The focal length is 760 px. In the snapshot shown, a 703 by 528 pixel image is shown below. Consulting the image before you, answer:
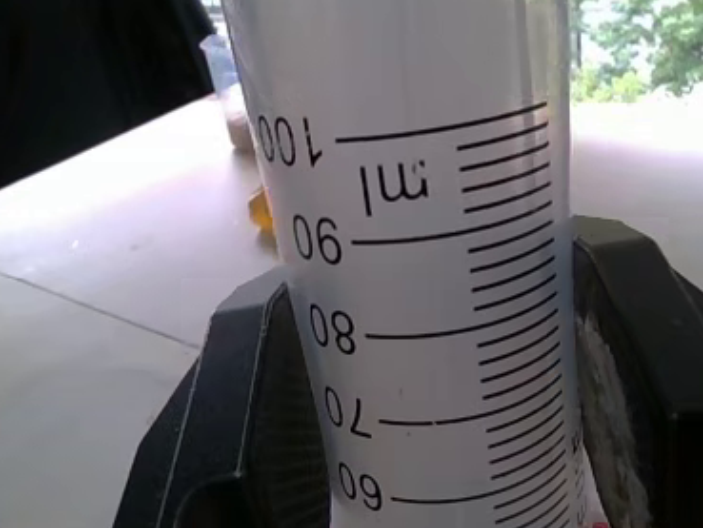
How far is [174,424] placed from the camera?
71 millimetres

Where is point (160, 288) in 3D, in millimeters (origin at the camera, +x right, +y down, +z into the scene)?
(-108, 14, 429)

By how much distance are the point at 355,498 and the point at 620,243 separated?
0.043 metres

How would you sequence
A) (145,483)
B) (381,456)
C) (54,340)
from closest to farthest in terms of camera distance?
(145,483) → (381,456) → (54,340)

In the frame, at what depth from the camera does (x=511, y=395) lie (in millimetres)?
83

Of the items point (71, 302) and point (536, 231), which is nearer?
point (536, 231)

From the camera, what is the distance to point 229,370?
0.076 metres

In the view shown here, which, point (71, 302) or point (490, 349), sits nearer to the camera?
point (490, 349)

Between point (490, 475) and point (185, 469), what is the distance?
0.037 m

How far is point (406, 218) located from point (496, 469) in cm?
3.2

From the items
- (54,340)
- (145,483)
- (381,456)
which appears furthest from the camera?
(54,340)

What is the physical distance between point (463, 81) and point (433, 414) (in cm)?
3.6

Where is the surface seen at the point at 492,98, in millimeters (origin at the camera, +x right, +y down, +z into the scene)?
(13, -16, 71)

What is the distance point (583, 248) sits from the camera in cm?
8.4

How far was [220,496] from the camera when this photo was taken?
0.064 m

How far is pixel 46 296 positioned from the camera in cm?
43.3

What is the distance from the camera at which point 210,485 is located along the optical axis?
63 mm

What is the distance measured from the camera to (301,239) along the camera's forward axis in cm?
8.0

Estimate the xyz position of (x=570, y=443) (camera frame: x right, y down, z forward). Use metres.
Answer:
(0.026, 0.021, 0.090)

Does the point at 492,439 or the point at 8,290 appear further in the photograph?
the point at 8,290

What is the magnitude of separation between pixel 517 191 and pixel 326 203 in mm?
19

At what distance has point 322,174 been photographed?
7.5 centimetres
